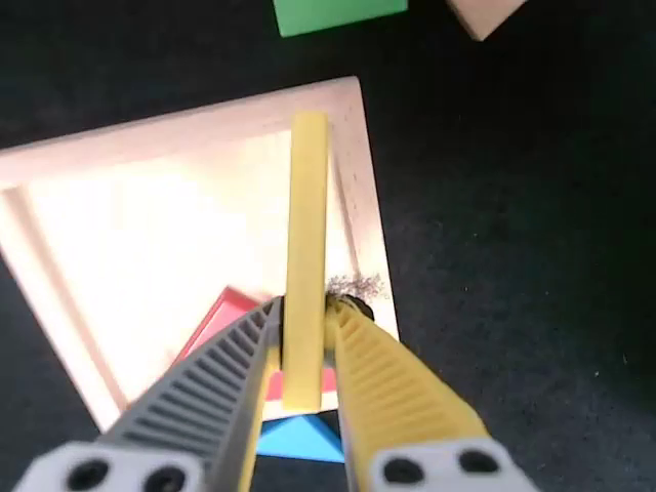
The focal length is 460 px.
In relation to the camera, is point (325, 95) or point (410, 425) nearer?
point (410, 425)

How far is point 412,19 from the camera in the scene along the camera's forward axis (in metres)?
0.131

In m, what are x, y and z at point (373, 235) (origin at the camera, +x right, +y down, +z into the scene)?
(0.019, -0.002, 0.158)

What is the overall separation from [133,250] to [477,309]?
0.126 metres

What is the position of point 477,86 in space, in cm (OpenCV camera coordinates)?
(4.8, -4.6, 14.0)

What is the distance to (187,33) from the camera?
130mm

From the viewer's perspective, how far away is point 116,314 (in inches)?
6.63

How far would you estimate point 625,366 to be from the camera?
0.631 ft

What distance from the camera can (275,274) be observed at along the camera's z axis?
0.542 feet

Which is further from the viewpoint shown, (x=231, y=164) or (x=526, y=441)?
(x=526, y=441)

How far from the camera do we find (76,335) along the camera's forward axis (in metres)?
0.170

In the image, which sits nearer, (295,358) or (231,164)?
(295,358)

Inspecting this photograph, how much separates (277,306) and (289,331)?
1.0 cm

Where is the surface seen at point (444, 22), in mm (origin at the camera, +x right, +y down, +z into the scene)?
(36, -61, 132)

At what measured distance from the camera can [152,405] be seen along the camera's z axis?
87 mm

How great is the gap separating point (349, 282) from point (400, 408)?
0.258 feet

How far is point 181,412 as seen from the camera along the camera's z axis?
0.283 ft

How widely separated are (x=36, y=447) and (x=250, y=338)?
0.491ft

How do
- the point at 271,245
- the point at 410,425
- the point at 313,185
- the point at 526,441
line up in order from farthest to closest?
the point at 526,441 → the point at 271,245 → the point at 313,185 → the point at 410,425

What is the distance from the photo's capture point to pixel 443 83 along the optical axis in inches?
5.48

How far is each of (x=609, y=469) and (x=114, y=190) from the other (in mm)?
250

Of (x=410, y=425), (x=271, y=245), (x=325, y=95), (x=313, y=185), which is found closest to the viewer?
(x=410, y=425)
